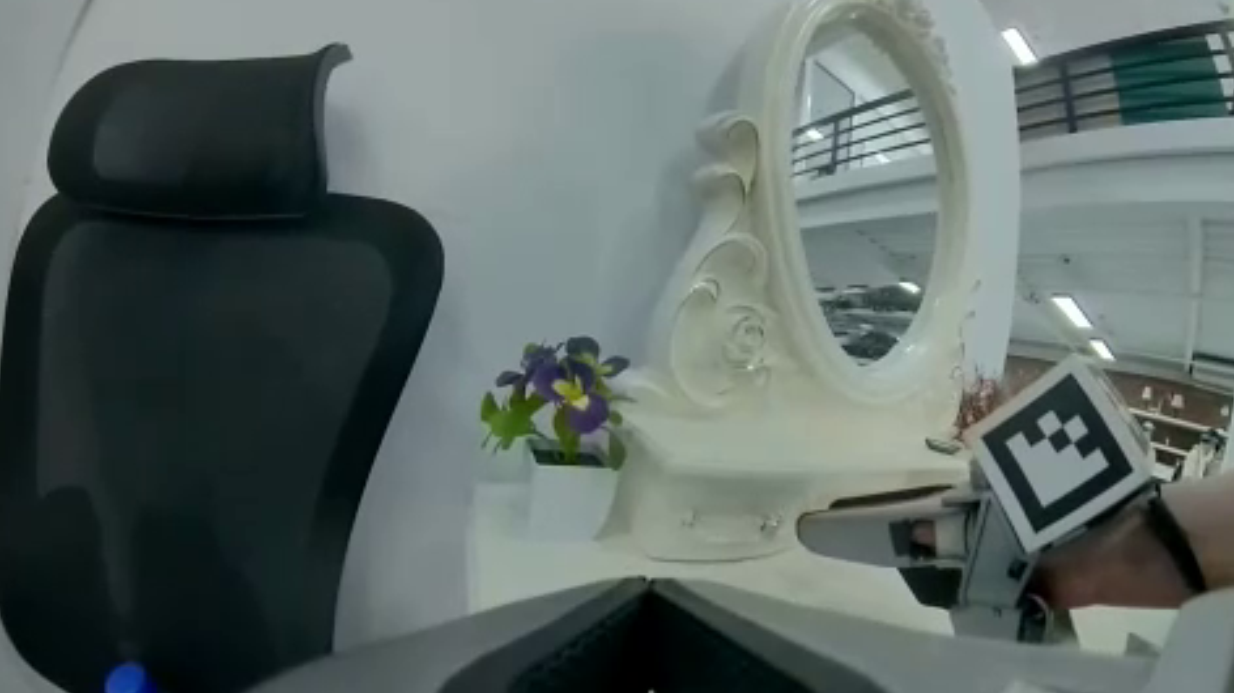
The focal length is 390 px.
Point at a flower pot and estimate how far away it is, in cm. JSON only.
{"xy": [571, 498], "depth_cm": 28.4}
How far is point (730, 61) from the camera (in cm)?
43.5
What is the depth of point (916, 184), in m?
0.565
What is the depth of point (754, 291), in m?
0.408
